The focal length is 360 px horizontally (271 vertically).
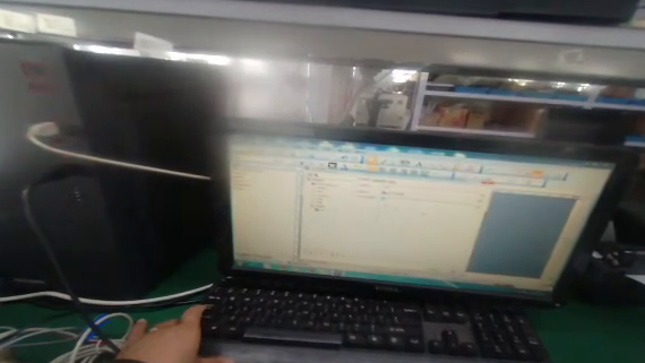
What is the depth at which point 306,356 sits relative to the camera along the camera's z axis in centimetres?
39.3

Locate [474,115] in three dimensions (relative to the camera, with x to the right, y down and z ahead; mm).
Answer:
(1778, -1029, 4110)

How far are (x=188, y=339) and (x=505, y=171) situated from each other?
1.299 feet

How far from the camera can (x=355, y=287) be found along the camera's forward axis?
0.497m

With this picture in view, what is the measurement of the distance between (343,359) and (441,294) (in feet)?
0.583

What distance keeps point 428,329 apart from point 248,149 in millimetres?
359

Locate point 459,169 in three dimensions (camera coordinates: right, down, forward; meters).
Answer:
(0.148, -0.017, 0.375)

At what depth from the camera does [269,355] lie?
39.8 cm

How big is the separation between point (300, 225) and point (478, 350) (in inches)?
11.27

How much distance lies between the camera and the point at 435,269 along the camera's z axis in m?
0.431

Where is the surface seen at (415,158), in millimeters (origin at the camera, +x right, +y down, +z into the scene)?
(101, -32, 381)

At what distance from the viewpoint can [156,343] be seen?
349 mm

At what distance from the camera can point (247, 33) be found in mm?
349

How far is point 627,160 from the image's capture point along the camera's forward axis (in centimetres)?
35.6

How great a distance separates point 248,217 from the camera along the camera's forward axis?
0.448m

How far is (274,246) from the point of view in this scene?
0.458 metres

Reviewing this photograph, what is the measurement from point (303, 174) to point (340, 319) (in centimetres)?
24.5
